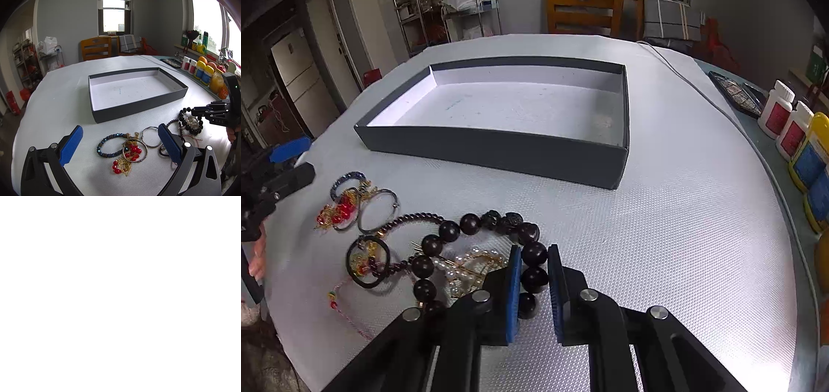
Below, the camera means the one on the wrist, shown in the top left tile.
Depth-wise, which is further back, the shallow grey box located at (135, 105) or the wooden chair located at (96, 48)? -> The wooden chair
Work out how far the dark flat case located at (170, 61) is from the shallow grey box located at (135, 105). Answer in cm. -> 57.7 cm
How far from point (128, 103) is the wooden chair located at (96, 48) in cm? -> 118.7 cm
What's farther from the viewpoint: the dark flat case located at (170, 61) or point (174, 107)? -> The dark flat case located at (170, 61)
